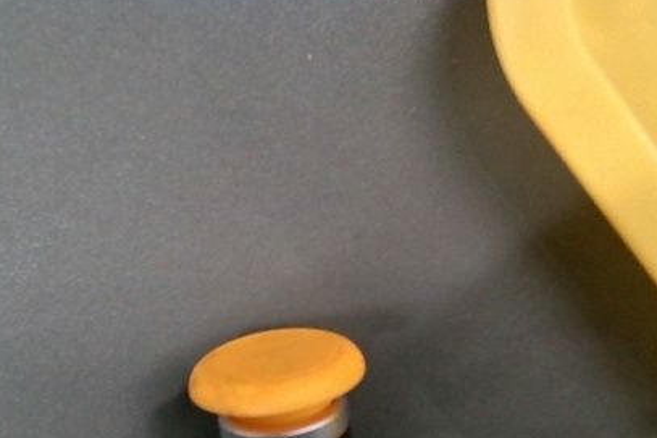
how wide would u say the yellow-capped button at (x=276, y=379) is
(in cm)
3.7 centimetres

